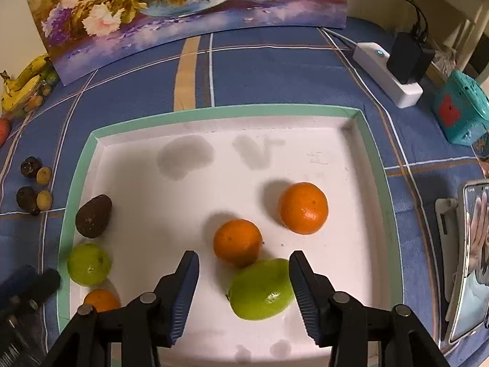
Prompt: If you traced a finger across the picture starting from its left side, would it hit the green fruit at (262, 290) after the brown avocado-like fruit at (92, 218)?
A. no B. yes
Response: B.

Prompt: Trimming the image from the bottom edge upward, which of the brown avocado-like fruit at (92, 218) or the green fruit at (262, 290) stays visible longer?
A. the brown avocado-like fruit B. the green fruit
Response: A.

Prompt: Suppose the image is rotated 180 degrees. Which of the brown avocado-like fruit at (92, 218) or the green fruit at (262, 290) would end up nearer the bottom edge?
A. the green fruit B. the brown avocado-like fruit
Response: B.

Prompt: If the image were mirrored left-to-right, which side would the brown avocado-like fruit at (92, 218) be on relative to the green fruit at (262, 290), left or right?
A. left B. right
Response: B.

